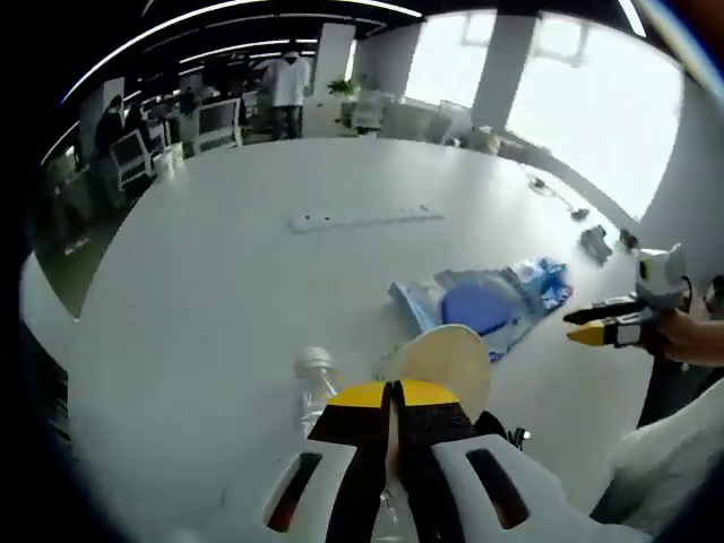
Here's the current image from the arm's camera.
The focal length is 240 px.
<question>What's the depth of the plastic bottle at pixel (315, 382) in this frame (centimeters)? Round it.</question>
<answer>16 cm</answer>
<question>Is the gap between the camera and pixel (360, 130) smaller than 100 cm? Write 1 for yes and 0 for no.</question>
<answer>0</answer>
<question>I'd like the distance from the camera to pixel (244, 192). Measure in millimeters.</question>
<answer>413 mm</answer>
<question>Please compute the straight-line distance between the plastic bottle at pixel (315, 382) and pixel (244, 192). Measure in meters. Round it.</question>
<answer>0.43 m</answer>
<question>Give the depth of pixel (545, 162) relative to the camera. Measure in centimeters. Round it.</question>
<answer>176 cm</answer>
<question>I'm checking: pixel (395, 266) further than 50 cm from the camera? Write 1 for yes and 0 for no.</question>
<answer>0</answer>
